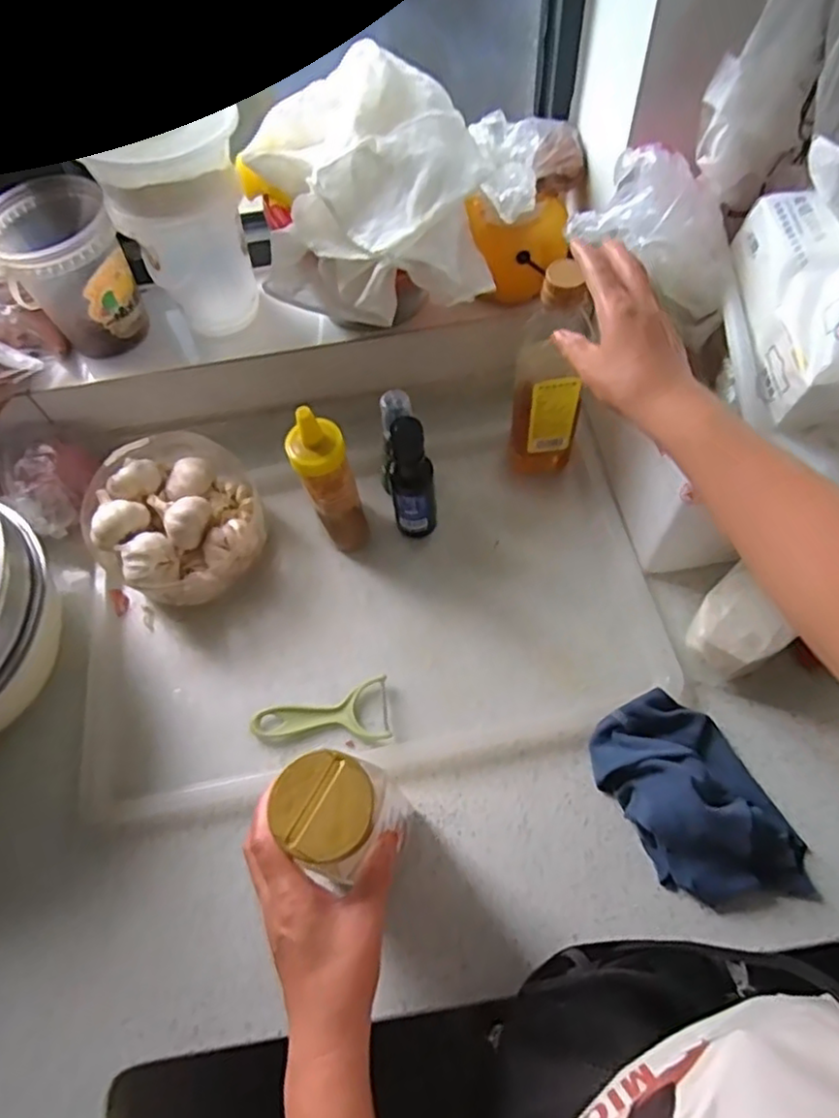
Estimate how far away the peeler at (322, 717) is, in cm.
60.2
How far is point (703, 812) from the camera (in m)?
0.494
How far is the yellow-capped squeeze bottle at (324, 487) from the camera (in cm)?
62.4
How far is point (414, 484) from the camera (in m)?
0.614
